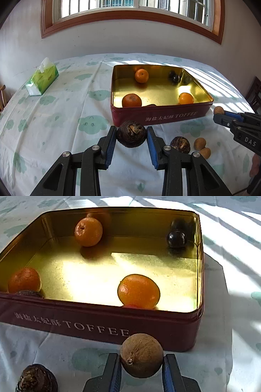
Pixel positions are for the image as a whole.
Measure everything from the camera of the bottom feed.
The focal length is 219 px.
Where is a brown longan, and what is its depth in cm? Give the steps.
Position in the image: (141, 355)
Edges: (141, 333), (141, 378)
Span in the image = 378 - 333 = 45 px
Real span: about 2.4 cm
Depth = focal length * real span / span in the image = 219 * 2.4 / 45 = 11.7 cm
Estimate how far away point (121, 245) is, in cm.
29.8
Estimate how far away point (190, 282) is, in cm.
24.2
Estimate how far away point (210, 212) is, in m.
0.37
